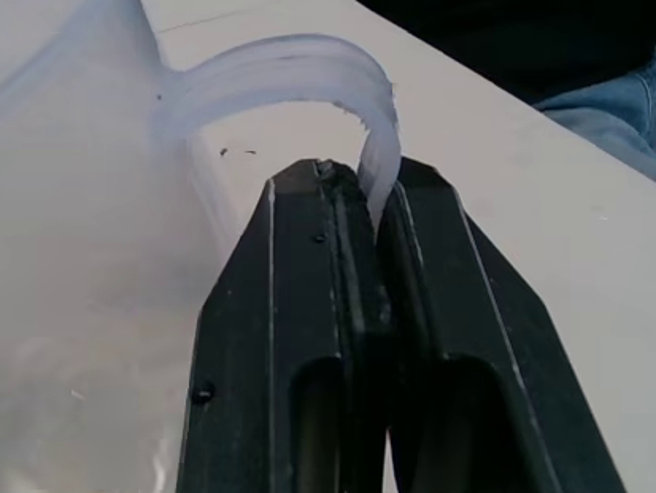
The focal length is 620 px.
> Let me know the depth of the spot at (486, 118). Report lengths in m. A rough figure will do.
0.27m.
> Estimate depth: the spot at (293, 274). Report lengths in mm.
64mm.
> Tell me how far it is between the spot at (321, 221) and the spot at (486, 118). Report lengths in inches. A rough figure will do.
9in.
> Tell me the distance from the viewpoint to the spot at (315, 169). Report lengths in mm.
79mm.
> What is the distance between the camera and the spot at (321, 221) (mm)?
69mm.
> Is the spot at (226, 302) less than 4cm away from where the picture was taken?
Nope.
